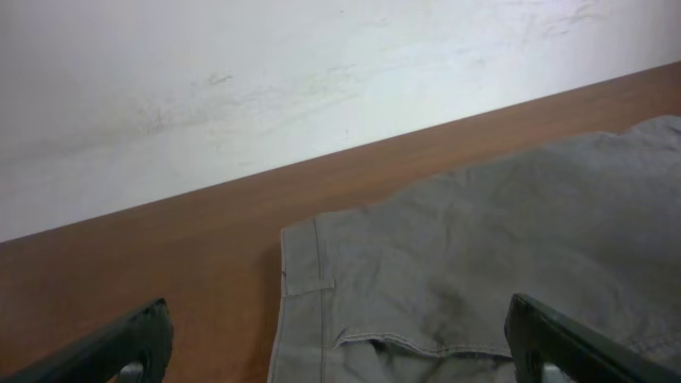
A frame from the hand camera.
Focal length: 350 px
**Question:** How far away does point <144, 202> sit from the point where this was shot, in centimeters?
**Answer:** 60.9 cm

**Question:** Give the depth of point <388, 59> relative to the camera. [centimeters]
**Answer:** 58.9 cm

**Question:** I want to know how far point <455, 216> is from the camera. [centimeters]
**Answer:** 36.0 cm

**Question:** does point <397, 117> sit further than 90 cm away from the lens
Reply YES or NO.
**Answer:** NO

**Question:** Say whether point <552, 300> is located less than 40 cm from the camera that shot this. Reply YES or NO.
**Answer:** YES

